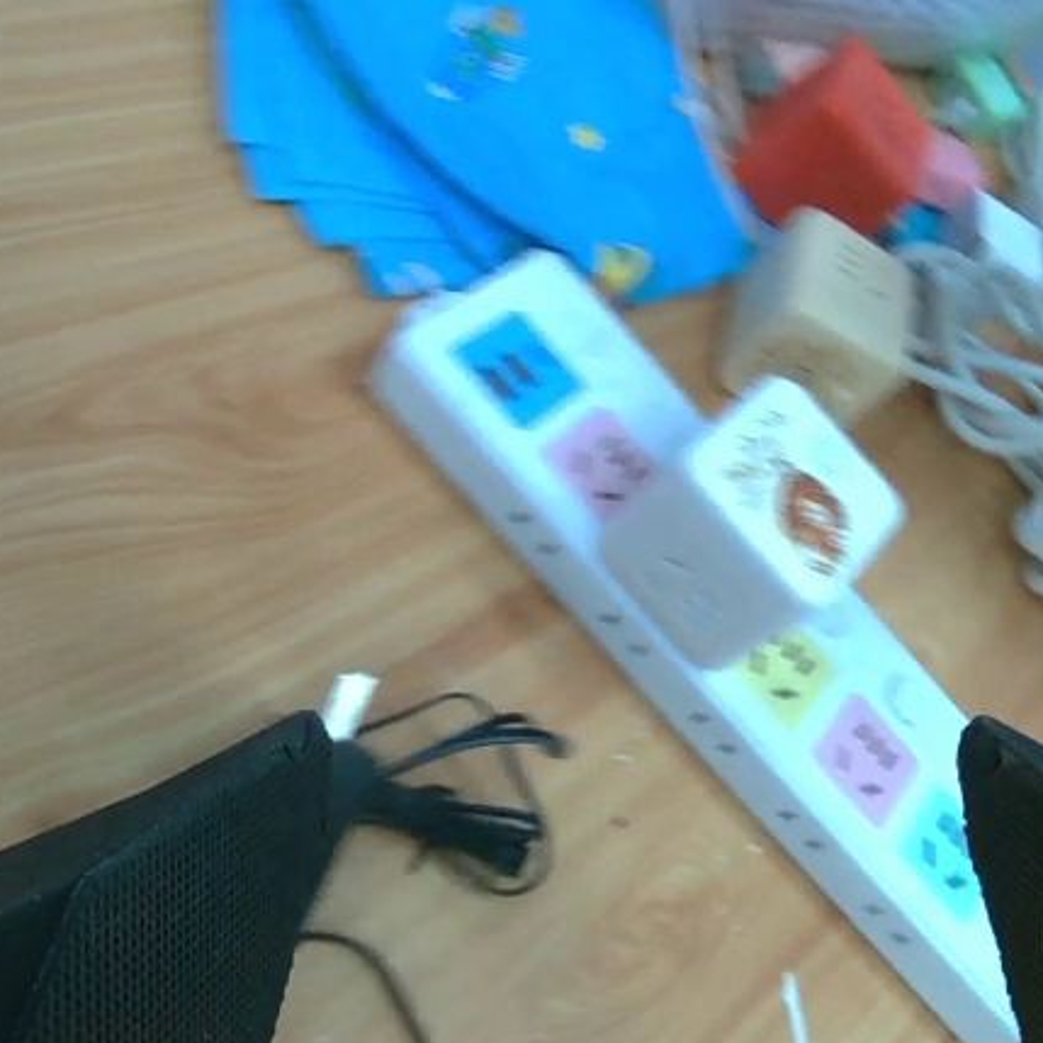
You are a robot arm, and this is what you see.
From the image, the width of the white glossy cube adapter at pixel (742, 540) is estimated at 7.7 centimetres.
